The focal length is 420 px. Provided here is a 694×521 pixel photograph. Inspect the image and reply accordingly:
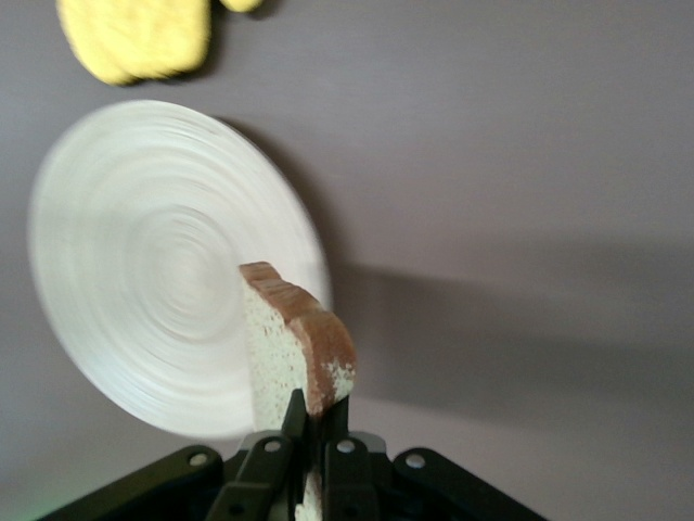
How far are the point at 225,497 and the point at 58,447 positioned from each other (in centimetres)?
57.9

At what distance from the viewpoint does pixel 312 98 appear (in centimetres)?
32.7

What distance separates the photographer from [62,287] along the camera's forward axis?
1.422 feet

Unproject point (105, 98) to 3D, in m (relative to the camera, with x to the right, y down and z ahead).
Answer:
(-0.226, -0.152, 0.385)

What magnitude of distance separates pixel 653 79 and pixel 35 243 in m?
0.549

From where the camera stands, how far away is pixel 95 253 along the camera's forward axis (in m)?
0.413

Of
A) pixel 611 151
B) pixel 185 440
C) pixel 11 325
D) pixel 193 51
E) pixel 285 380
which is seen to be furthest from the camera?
pixel 11 325

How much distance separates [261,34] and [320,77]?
6.0 cm

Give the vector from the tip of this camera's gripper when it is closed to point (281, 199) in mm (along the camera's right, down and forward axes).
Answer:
(-41, -108, 155)

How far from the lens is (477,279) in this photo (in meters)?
0.319

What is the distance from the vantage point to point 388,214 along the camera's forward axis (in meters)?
0.329

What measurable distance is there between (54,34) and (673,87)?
0.503 meters

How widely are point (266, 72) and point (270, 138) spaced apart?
0.051m

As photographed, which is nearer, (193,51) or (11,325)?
(193,51)

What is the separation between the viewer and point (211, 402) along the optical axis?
1.327 feet

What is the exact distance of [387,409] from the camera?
36.7 centimetres

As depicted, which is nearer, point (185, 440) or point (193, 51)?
point (193, 51)

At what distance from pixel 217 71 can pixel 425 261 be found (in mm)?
232

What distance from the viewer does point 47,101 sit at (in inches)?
16.01

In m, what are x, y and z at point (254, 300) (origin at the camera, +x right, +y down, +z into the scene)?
(-0.042, 0.017, 0.184)

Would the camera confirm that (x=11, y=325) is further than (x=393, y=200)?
Yes

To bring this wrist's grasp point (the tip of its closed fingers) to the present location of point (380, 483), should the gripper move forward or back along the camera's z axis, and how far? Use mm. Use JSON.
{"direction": "back", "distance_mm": 56}

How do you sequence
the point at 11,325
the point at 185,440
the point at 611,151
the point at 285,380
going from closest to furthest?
the point at 285,380
the point at 611,151
the point at 185,440
the point at 11,325

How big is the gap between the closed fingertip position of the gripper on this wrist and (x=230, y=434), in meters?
0.279

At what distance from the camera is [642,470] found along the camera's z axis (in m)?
0.313

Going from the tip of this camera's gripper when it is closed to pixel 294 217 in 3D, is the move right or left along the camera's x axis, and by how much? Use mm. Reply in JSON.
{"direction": "left", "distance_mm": 31}

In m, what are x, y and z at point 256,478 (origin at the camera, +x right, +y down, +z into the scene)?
(-0.023, 0.053, 0.102)
